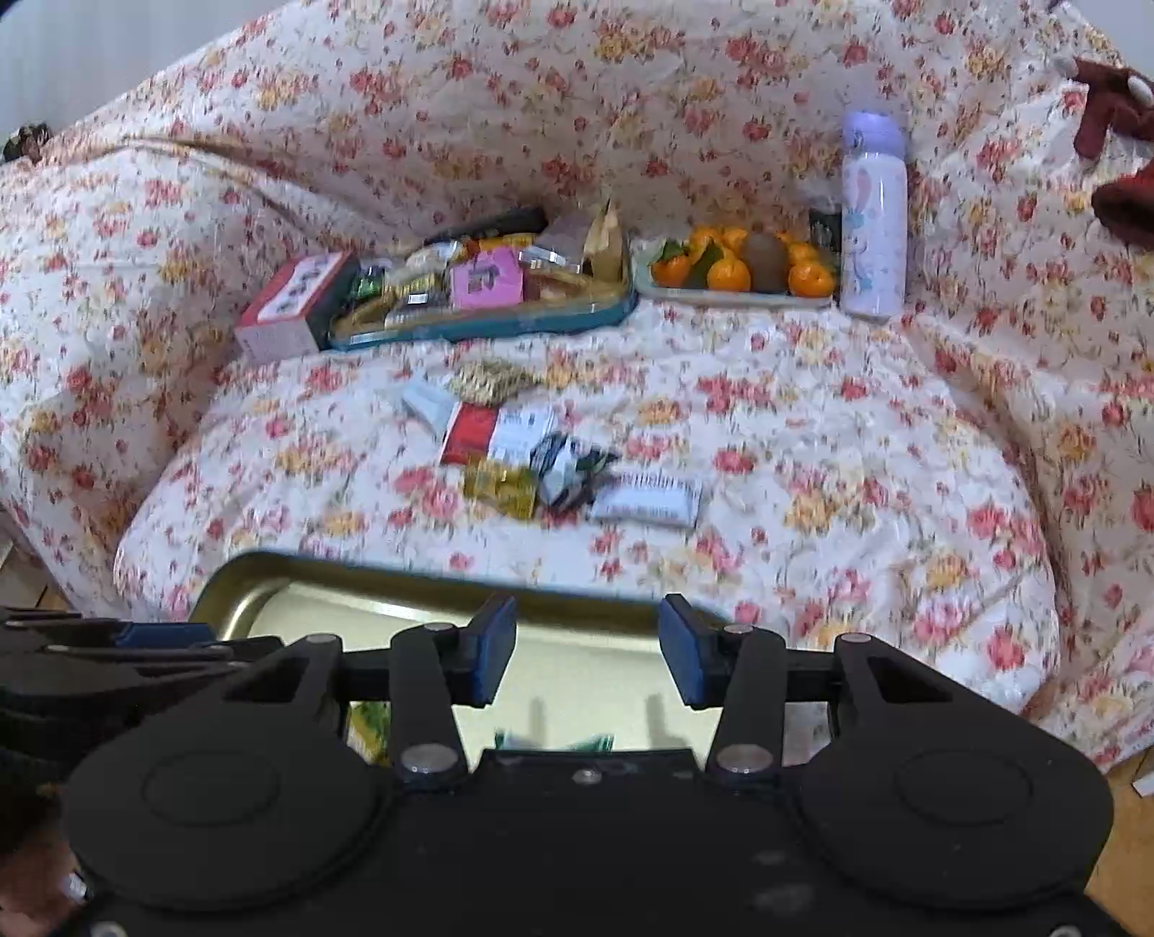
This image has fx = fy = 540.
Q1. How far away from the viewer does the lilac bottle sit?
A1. 376 mm

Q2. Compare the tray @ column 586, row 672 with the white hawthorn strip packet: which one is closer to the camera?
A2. the tray

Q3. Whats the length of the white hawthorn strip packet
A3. 59 mm

